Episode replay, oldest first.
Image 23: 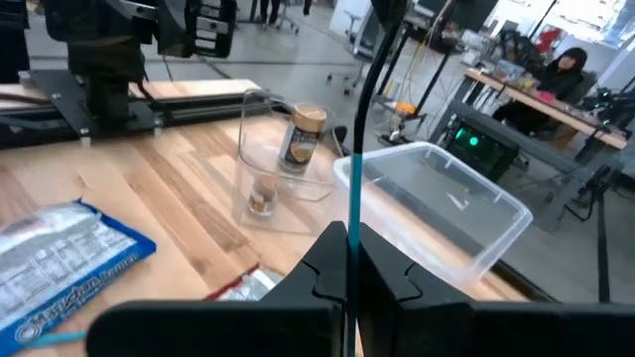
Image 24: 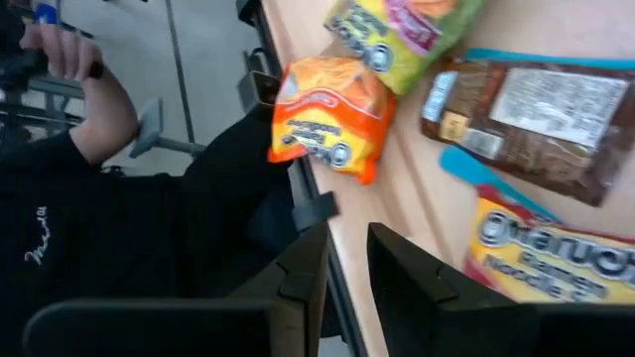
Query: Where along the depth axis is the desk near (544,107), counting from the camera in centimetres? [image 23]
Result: 238.0
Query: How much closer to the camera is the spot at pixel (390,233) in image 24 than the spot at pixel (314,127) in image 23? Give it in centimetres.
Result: 45.5
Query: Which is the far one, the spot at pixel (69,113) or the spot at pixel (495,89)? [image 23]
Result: spot at pixel (495,89)
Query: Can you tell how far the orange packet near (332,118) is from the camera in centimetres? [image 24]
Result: 28.2
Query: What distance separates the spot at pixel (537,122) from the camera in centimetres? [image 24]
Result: 21.4
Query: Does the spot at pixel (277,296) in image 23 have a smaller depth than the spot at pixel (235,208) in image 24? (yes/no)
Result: Yes
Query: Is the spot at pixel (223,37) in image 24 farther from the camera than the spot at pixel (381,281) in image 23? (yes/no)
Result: Yes
